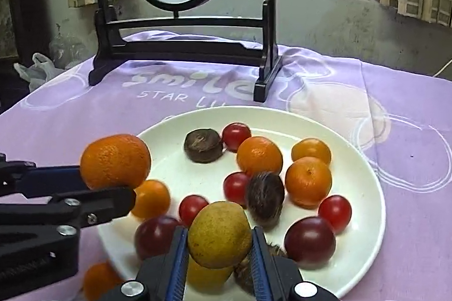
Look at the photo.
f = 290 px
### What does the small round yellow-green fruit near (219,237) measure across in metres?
0.025

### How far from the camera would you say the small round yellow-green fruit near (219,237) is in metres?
0.109

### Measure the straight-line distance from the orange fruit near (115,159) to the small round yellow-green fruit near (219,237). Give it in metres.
0.078

